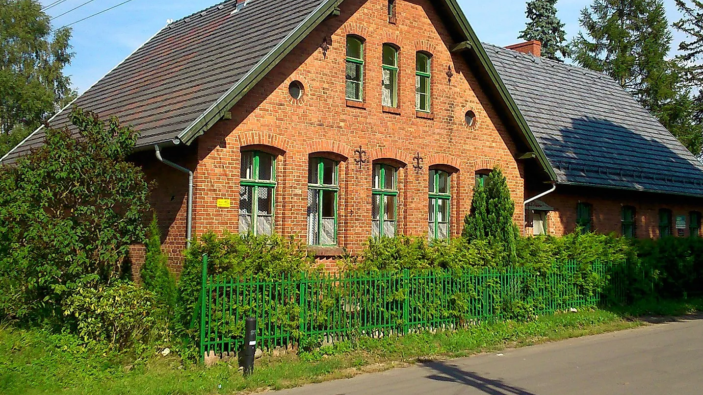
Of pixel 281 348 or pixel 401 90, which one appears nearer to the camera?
pixel 281 348

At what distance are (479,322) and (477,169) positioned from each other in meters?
4.85

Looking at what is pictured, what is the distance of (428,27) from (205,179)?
7201 mm

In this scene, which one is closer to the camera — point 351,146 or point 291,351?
point 291,351

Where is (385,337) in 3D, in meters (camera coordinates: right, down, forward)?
(0.62, 2.56, 13.76)

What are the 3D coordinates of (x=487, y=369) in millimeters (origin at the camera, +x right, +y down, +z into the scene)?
(2201, 2768, 12082)

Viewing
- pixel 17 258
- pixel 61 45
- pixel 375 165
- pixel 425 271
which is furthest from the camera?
pixel 61 45

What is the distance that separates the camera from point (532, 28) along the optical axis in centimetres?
5008

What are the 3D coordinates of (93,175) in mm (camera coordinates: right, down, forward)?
(-4127, -363, 12335)

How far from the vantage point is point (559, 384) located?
1070cm

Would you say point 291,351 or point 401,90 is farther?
point 401,90

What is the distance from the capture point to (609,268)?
19.0m

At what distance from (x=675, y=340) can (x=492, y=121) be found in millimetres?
7155

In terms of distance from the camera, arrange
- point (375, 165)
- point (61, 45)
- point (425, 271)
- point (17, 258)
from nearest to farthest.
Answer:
point (17, 258), point (425, 271), point (375, 165), point (61, 45)

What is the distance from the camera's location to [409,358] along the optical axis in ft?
42.5

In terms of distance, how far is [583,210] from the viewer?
23.9m

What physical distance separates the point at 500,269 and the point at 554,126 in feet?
33.6

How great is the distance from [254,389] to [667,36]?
4635cm

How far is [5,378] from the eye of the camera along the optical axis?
10.2 meters

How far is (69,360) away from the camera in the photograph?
435 inches

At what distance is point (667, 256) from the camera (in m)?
20.7

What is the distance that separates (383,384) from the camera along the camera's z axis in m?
11.0

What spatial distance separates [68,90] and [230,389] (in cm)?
4179
